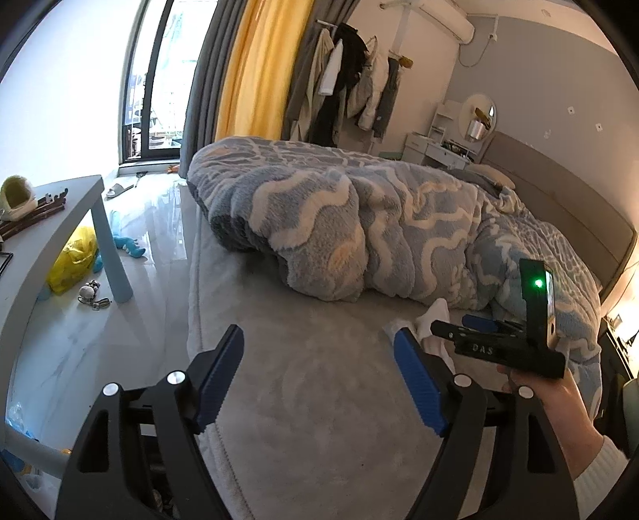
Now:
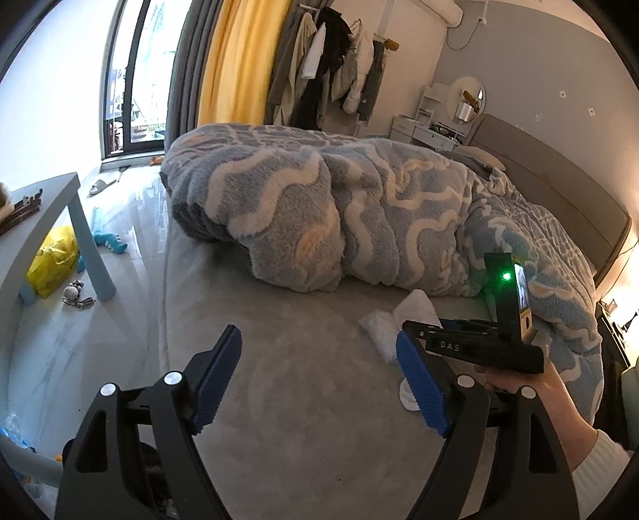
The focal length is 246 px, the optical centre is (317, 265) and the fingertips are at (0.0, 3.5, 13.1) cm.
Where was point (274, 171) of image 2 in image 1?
[312, 193]
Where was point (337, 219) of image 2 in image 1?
[363, 236]
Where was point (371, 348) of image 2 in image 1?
[389, 352]
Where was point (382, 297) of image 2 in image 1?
[397, 308]
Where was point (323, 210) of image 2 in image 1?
[352, 228]
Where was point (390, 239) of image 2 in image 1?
[407, 255]
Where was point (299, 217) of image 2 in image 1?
[332, 234]
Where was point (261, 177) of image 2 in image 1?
[300, 197]
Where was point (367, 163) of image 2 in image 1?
[388, 185]
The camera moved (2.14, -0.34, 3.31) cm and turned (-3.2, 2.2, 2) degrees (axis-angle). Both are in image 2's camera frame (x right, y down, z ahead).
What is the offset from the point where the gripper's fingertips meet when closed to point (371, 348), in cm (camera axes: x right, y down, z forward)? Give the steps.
In image 1: (389, 352)
Lens distortion: too large to triangulate
Estimated depth ~ 26.3 cm
Right of the camera ~ 6.1 cm
Down from the camera ~ 9.3 cm
Offset = (right, down, depth) - fingertips = (6.1, 9.3, 26.3) - (0.0, 3.5, 13.1) = (6.1, 5.8, 13.2) cm
Between the fingers? no
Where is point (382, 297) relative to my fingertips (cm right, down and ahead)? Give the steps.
In image 1: (397, 308)
Lens distortion: small
With the camera's turn undone = (397, 308) rotated by (3.2, -2.2, -2) degrees = (387, 291)
Disparity in y = 291 - 297 = -6 px, too small to triangulate
Estimated depth ~ 33.6 cm
Right of the camera ~ 9.0 cm
Down from the camera ~ 4.5 cm
Offset = (right, down, depth) - fingertips = (9.0, 4.5, 33.6) - (0.0, 3.5, 13.1) = (9.0, 1.0, 20.5) cm
Between the fingers? no
